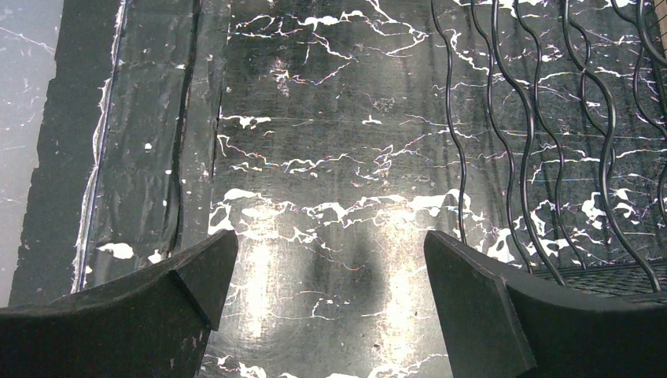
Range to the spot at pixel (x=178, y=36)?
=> 31.1 centimetres
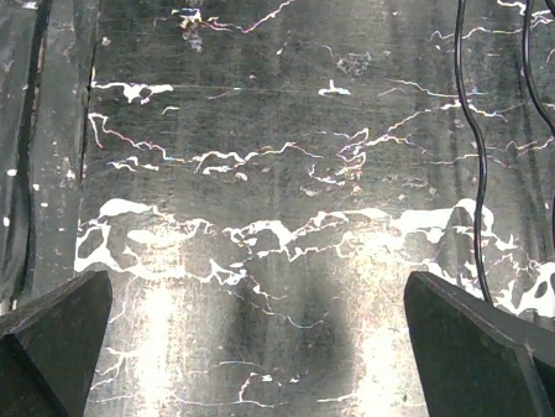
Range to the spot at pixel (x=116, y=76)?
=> 29.0 centimetres
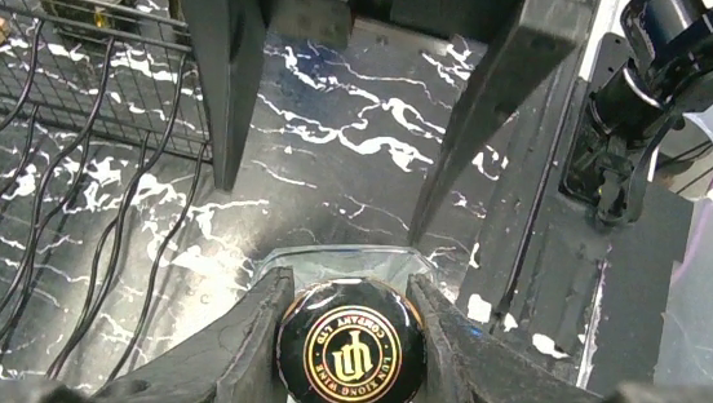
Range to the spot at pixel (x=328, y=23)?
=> 22.9 centimetres
